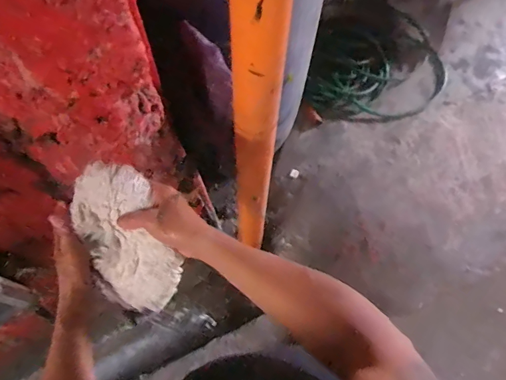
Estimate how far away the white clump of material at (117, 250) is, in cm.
59.0
